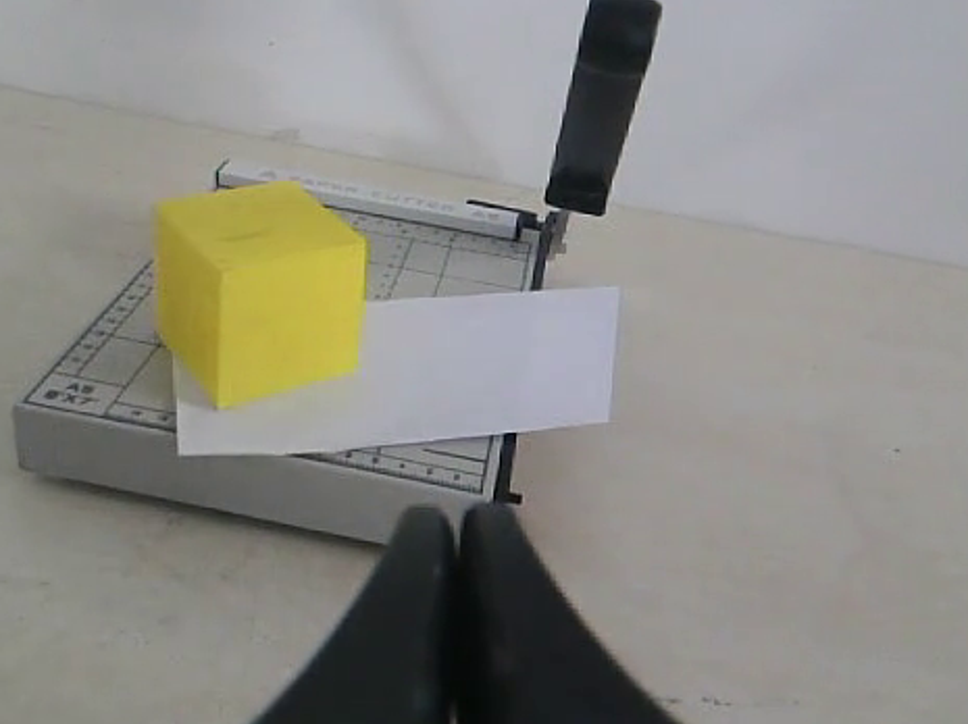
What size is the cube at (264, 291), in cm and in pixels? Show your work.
Actual size ≈ 8.5 cm
Edges: (156, 307), (364, 278)
Apparent size = √((364 - 156)² + (307 - 278)²) = 210 px
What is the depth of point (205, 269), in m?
0.36
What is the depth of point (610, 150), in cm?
29.3
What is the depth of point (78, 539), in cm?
37.2
